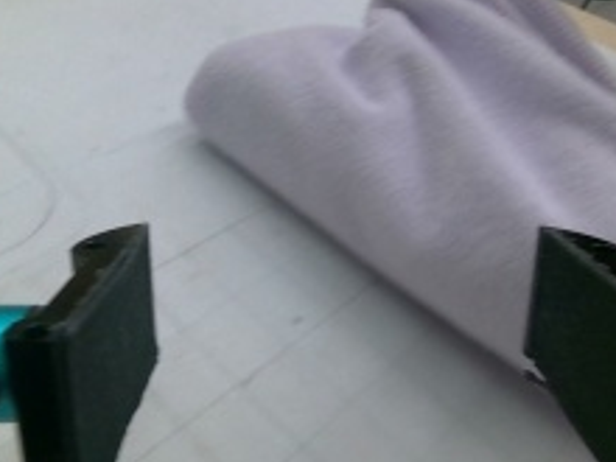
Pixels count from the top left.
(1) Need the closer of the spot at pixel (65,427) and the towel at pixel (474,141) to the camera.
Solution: spot at pixel (65,427)
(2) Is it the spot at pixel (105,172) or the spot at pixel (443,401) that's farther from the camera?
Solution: spot at pixel (105,172)
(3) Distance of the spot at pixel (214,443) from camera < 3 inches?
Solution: no
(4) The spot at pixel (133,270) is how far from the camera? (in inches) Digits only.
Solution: 3.7
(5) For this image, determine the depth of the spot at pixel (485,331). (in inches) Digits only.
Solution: 6.8
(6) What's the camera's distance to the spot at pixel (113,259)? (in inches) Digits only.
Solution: 3.6
